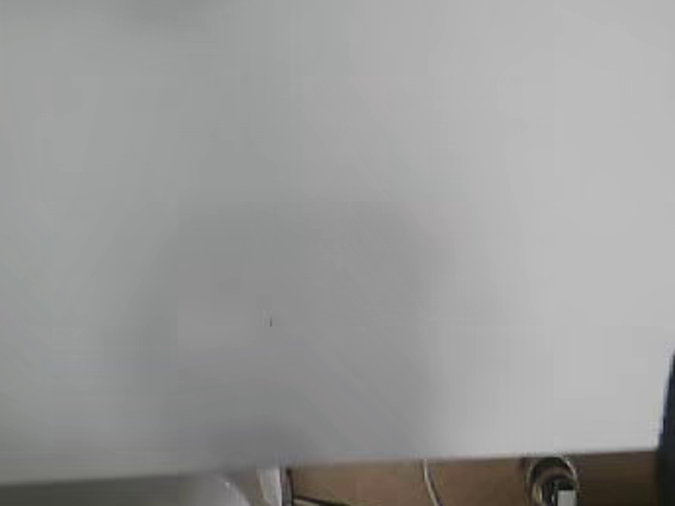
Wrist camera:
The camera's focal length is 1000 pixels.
The range from the camera to the surface at 14,253 is 35.1 cm.
The range from the camera to the surface at 607,176 is 34.9 cm.
The range from the camera to the surface at 347,42 is 32.5 cm.
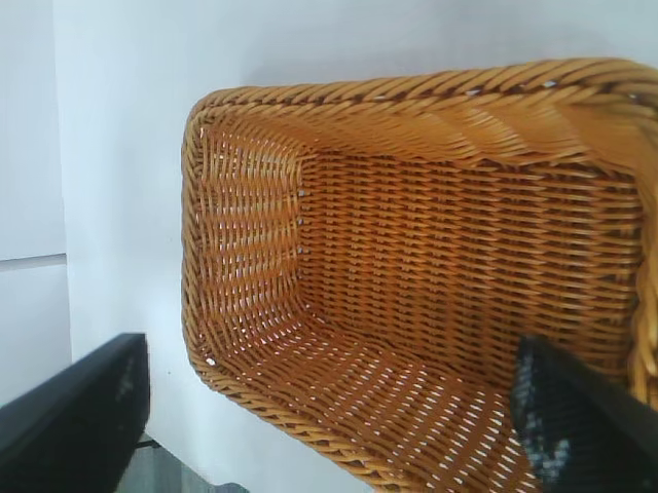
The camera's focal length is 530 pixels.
The range from the camera to the surface at 173,242 is 51.6 cm.
The range from the camera to the surface at 450,252 is 28.7 cm.
The range from the camera to the surface at 590,72 is 16.0 cm.
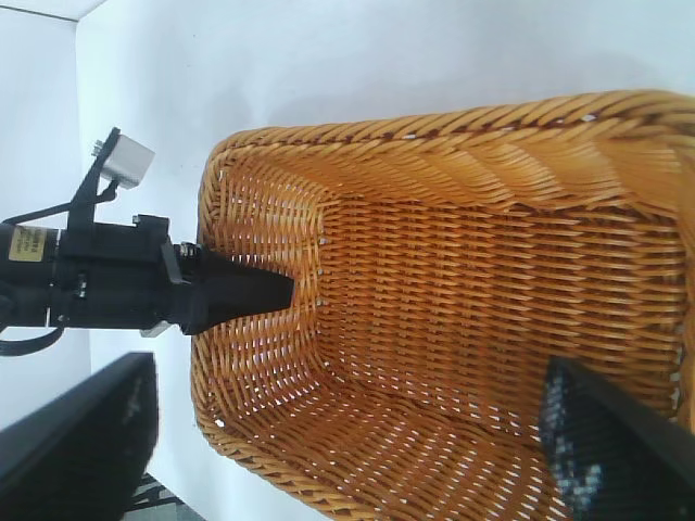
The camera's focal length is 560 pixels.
The range from the camera to the surface at 249,214 is 34.1 cm.
The range from the camera to the surface at 359,230 is 34.4 cm.
The range from the camera to the surface at 186,189 is 50.1 cm.
